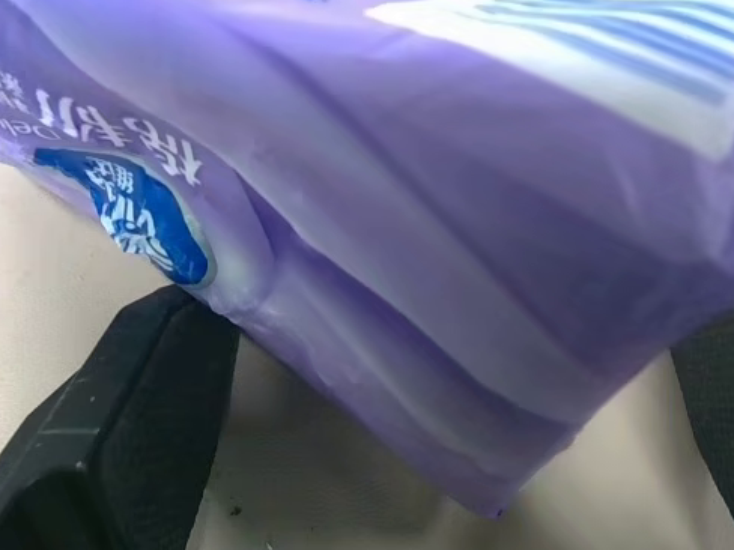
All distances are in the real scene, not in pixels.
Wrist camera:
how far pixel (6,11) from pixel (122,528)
About 5.5 cm.
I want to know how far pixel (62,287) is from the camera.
About 10.3 cm.
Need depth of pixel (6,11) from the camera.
About 6.2 cm.
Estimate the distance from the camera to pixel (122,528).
About 6.3 cm.
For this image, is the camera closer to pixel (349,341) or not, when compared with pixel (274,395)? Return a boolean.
True
